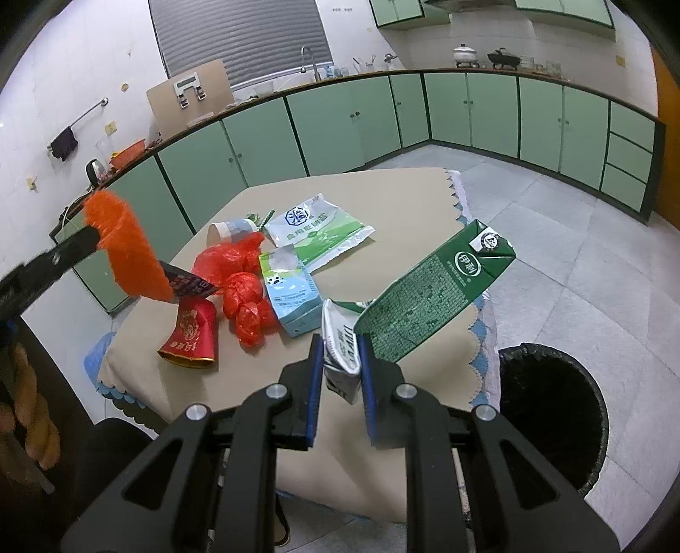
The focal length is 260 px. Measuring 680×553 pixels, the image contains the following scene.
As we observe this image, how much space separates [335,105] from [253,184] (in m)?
0.812

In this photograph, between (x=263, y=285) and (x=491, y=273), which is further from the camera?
(x=263, y=285)

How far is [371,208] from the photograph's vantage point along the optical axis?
16.67 inches

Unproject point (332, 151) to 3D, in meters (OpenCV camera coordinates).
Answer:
(-0.068, -0.924, 1.741)

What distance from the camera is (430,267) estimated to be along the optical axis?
0.467ft

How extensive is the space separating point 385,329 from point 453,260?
5.6 centimetres

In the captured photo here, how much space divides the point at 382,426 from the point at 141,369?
37.2 cm

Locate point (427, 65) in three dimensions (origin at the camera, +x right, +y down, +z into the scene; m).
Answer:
(0.939, -2.334, 2.023)

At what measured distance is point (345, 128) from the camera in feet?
5.545

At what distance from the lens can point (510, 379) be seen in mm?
392

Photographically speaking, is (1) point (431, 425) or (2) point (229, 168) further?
(2) point (229, 168)

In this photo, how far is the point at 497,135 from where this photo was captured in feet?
5.236

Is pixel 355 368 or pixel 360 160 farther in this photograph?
pixel 360 160

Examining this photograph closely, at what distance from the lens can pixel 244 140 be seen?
1373 millimetres

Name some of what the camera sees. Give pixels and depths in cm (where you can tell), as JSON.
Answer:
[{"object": "red packet", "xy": [191, 336], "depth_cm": 27.1}, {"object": "flattened green milk carton", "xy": [434, 294], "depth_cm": 13.9}, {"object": "paper cup", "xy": [225, 232], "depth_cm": 34.1}, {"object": "white-green salt bag", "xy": [314, 230], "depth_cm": 41.5}, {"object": "beige tablecloth", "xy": [404, 204], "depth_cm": 41.0}, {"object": "black-lined trash bin", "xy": [553, 409]}]

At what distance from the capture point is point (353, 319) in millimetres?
136

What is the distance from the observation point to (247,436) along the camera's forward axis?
58mm

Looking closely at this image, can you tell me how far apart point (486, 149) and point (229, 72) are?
86.88 inches
